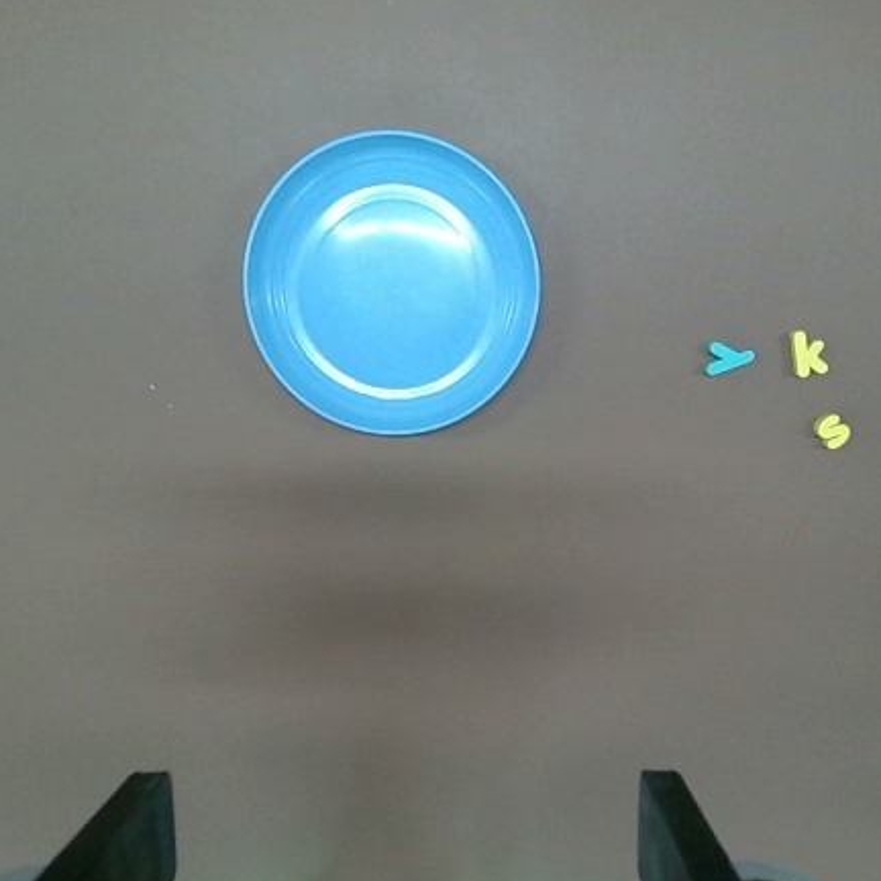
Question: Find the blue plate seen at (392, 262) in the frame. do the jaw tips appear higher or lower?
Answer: lower

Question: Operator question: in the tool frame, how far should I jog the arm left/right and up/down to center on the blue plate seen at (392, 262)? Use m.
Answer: 0.036 metres left and 0.184 metres up

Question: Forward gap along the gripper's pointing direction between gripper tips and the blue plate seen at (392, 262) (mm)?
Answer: 393 millimetres

